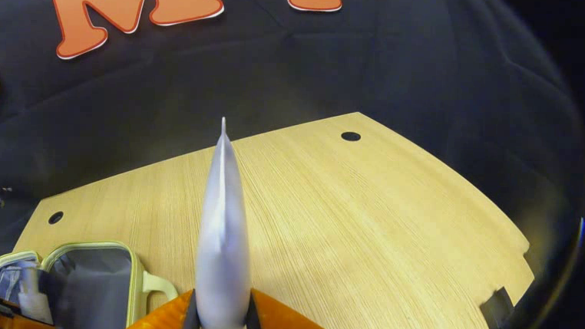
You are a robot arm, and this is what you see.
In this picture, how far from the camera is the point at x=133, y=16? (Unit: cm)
It's 32.6 cm away.

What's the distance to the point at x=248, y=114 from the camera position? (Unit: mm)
632 mm.

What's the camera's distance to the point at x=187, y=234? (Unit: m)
Its depth is about 0.402 m.

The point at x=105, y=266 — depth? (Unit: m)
0.285 m from the camera.

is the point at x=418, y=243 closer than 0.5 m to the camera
yes

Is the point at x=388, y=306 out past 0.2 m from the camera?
yes

